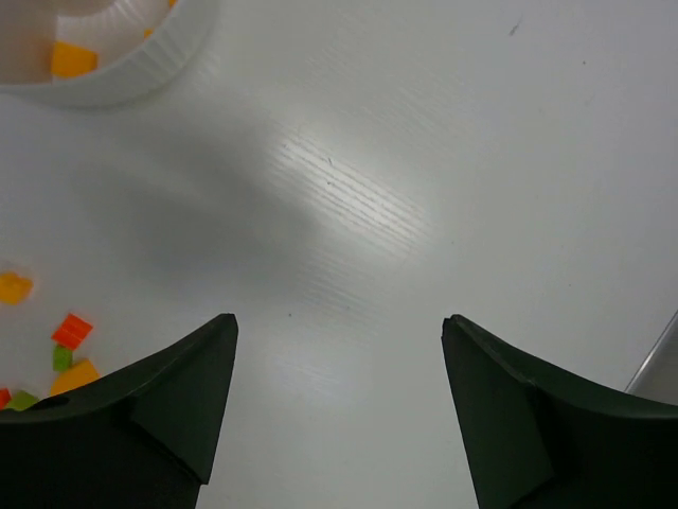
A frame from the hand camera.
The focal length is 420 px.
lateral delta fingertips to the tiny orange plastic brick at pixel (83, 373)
16.7 centimetres to the left
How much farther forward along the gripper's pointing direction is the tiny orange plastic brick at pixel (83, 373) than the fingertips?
~4.0 centimetres
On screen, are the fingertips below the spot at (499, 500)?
no
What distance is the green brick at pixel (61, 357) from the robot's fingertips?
~20.8 centimetres
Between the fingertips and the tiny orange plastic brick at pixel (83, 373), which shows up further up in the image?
the fingertips
